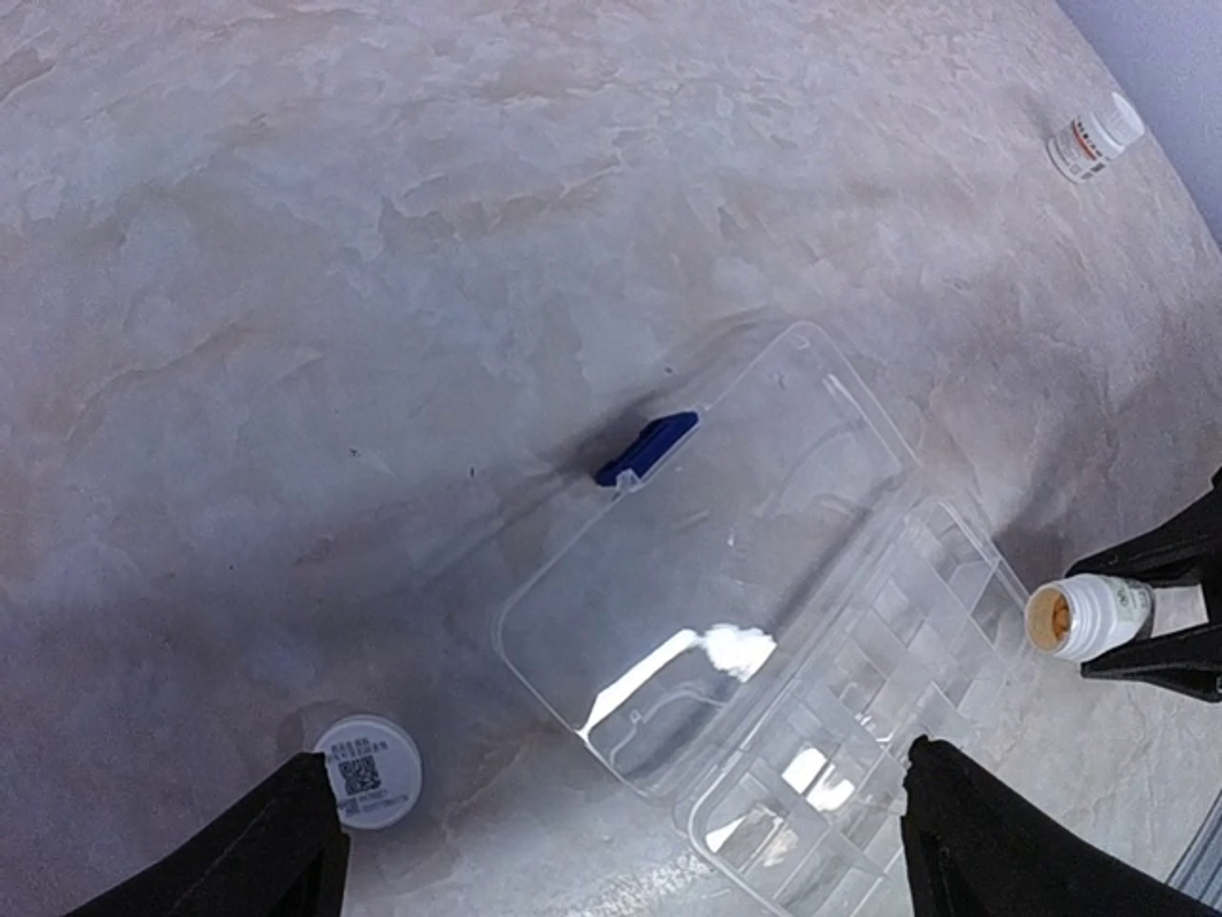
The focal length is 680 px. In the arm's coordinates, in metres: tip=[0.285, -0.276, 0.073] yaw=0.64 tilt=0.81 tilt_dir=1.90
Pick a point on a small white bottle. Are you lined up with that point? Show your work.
Small white bottle: at (1096, 138)
Spot straight below the gripper: (539, 746)
Gap right in the image ≈ 0.299 m
Gap up in the image ≈ 0.274 m
Image right, in the arm's axes = (cos(yaw), sin(yaw)) = (cos(0.64), sin(0.64)) = (0.802, 0.597)
Image up, in the arm's axes = (-sin(yaw), cos(yaw)) = (-0.597, 0.802)
Move = gap right · image right + gap up · image up = 0.299 · (0.802, 0.597) + 0.274 · (-0.597, 0.802) = (0.076, 0.398) m
New position = tip + move = (0.285, -0.276) + (0.076, 0.398) = (0.361, 0.122) m
Length of the move = √(0.076² + 0.398²) = 0.405 m
Lined up (within 0.02 m)? 0.405 ≥ 0.02, so no
